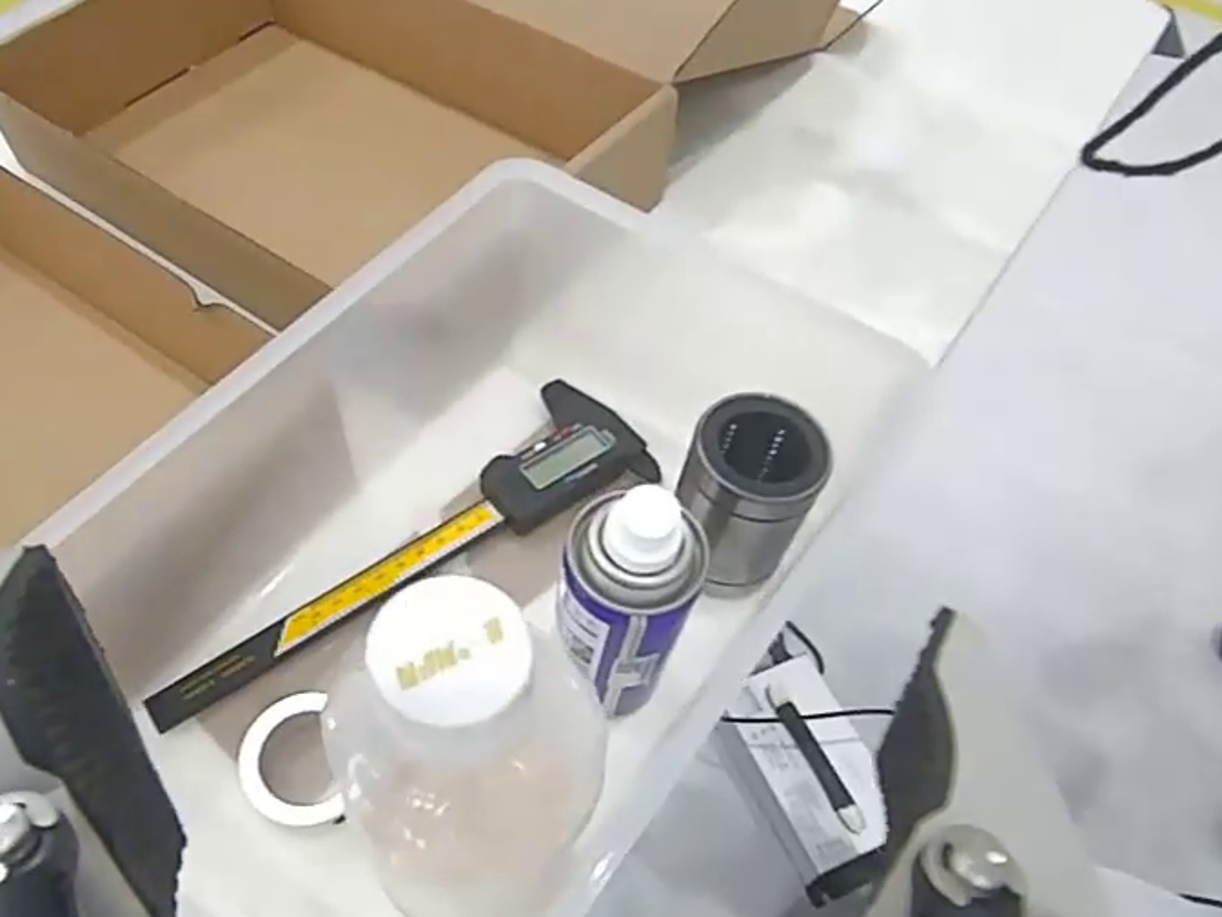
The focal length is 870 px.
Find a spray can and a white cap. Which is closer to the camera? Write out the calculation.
Spray can: at (632, 554), depth ≈ 25.3 cm
White cap: at (445, 654), depth ≈ 15.0 cm
Comparison: 15.0 < 25.3
Closer: white cap
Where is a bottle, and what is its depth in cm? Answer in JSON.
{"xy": [462, 739], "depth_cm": 15.1}
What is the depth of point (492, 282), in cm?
38.4
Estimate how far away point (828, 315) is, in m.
0.314
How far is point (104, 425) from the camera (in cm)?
40.7
